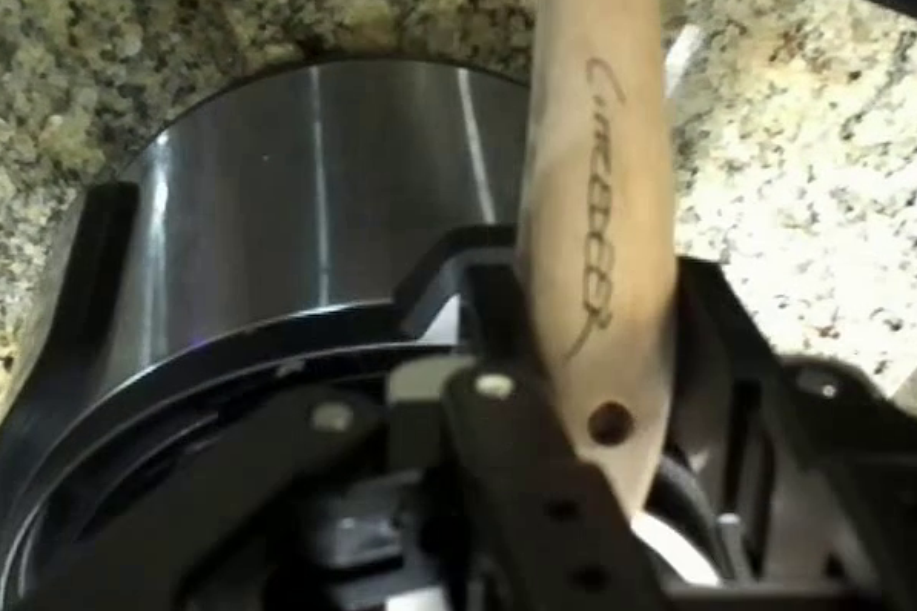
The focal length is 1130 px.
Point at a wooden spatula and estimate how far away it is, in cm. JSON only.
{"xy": [598, 212], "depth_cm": 16.0}
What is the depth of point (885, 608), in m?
0.088
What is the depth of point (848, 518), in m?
0.098
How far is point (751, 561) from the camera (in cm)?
13.4
